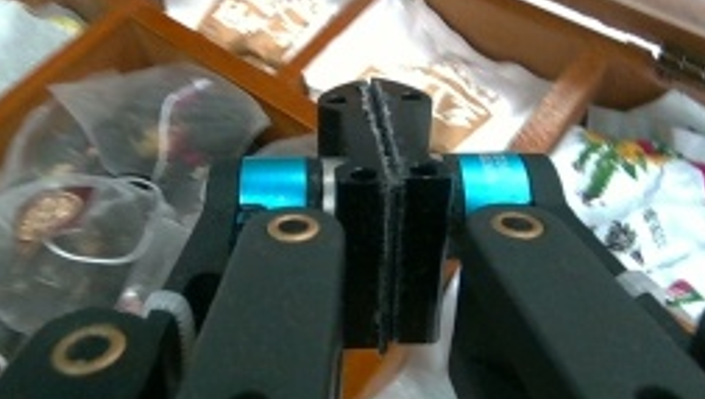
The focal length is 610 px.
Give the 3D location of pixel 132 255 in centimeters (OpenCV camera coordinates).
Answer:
(-5.2, 1.3, 14.0)

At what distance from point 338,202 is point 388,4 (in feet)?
0.322

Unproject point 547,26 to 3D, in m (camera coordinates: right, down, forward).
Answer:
(0.053, -0.048, 0.167)

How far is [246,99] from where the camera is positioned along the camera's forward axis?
0.161m

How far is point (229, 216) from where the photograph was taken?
0.094m

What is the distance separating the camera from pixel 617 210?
13.8 centimetres

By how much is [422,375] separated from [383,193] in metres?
0.056

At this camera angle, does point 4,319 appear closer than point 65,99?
Yes

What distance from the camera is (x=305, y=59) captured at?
0.165 m

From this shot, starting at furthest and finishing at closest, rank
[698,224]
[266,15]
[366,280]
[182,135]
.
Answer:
1. [266,15]
2. [182,135]
3. [698,224]
4. [366,280]

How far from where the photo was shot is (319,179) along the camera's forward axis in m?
0.097

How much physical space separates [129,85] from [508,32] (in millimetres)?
110

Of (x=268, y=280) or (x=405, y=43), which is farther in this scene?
(x=405, y=43)

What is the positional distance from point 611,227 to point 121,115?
12.8cm

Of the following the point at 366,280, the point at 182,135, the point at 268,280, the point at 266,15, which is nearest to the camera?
the point at 268,280

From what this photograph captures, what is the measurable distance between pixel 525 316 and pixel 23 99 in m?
0.157

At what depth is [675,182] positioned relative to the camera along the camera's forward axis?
0.141 metres

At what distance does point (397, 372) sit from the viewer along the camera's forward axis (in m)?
0.129

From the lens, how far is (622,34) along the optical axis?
6.40 inches

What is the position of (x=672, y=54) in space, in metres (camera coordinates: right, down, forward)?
(0.081, -0.037, 0.155)

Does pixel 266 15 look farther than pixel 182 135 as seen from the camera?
Yes

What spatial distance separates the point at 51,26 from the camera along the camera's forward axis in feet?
0.595
